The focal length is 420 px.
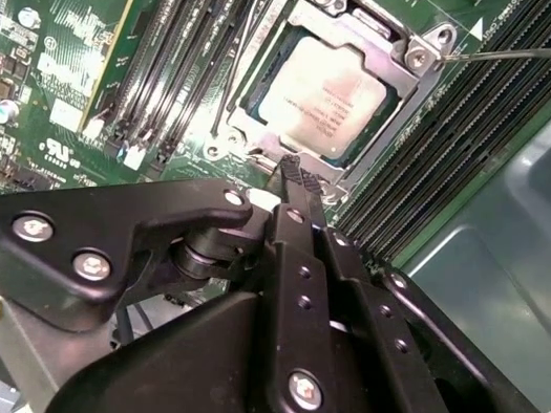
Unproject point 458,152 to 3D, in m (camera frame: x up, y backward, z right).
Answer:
(0.024, -0.191, 0.082)

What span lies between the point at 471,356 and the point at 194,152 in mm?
144

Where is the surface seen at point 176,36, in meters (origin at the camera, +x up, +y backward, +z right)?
(0.069, -0.169, -0.040)

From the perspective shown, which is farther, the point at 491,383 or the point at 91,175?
the point at 91,175

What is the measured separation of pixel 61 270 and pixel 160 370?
0.022 m

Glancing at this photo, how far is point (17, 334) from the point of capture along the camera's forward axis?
6.5cm

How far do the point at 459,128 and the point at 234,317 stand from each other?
0.487 ft

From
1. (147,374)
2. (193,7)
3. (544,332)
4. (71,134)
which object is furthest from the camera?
(71,134)

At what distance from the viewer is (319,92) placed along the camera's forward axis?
0.575 feet

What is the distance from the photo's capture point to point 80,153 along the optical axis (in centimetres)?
19.9

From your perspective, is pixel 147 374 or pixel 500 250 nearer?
pixel 147 374

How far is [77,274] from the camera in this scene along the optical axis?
0.065 m

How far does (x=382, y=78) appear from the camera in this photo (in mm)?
171

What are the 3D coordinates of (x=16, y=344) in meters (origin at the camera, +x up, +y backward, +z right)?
(-0.023, -0.065, -0.042)

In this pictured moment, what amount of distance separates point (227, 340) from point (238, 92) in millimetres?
129

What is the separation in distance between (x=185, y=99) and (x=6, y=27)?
0.079 meters

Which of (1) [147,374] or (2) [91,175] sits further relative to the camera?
(2) [91,175]

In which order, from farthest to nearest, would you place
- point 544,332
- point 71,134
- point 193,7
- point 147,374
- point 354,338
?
point 71,134, point 193,7, point 544,332, point 354,338, point 147,374

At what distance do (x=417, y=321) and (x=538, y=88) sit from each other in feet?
0.426

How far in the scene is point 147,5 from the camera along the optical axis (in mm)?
153

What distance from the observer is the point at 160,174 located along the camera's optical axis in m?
0.184

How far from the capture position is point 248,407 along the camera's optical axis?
0.063 m

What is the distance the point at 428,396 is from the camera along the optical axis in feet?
0.240
